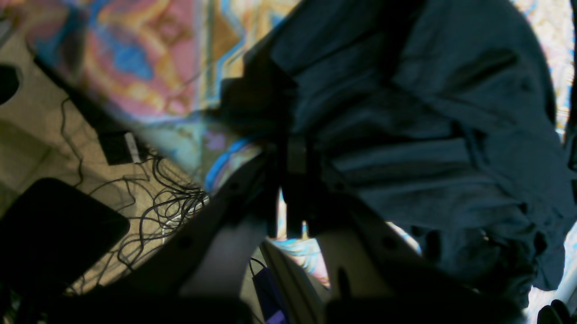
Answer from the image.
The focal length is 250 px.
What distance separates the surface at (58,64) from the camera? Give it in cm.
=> The camera is 10.0 cm from the surface at (58,64).
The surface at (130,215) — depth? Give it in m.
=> Maybe 0.845 m.
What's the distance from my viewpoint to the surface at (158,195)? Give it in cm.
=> Estimated at 86.1 cm.
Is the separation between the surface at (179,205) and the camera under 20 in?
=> no
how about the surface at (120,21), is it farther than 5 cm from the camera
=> yes
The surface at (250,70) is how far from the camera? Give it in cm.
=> Estimated at 13.1 cm.
